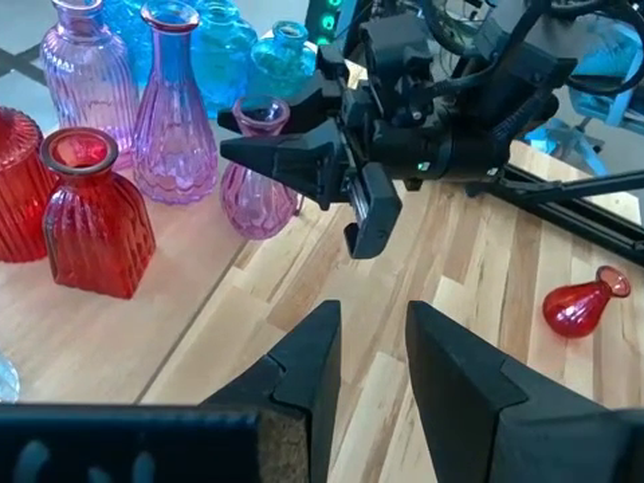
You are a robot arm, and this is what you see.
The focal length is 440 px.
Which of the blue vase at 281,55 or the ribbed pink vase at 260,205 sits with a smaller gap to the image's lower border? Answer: The ribbed pink vase.
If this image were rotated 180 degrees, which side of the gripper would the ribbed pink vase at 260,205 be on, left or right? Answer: Right.
